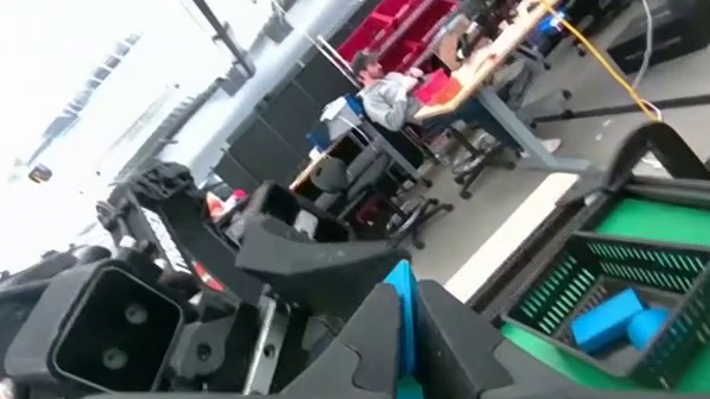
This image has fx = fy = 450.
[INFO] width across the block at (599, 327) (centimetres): 3
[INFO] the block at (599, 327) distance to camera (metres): 0.38
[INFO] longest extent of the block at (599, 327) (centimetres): 6
